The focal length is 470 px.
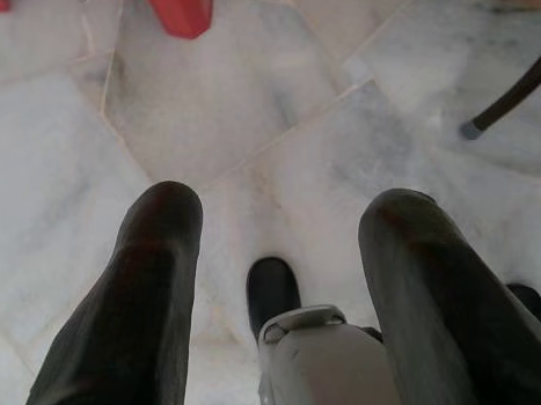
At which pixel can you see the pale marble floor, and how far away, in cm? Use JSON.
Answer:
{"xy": [14, 161], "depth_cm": 64.8}

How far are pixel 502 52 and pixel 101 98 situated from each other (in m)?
0.574

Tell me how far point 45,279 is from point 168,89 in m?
0.317

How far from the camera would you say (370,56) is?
67.2 centimetres

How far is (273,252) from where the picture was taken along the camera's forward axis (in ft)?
2.142

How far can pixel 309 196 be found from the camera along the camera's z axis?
659 mm

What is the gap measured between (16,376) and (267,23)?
60.9 centimetres

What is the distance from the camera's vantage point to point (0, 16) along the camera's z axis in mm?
655

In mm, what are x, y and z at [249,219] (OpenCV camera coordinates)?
(-30, 23, 654)

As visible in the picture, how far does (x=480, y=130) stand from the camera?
2.112 feet

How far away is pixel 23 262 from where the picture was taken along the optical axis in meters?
0.644

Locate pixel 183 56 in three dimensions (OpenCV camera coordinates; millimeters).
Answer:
(-124, -208, 660)

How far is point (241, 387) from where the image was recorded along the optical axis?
643 mm

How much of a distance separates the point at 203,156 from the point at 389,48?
307 millimetres

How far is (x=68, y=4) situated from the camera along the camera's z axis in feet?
2.157
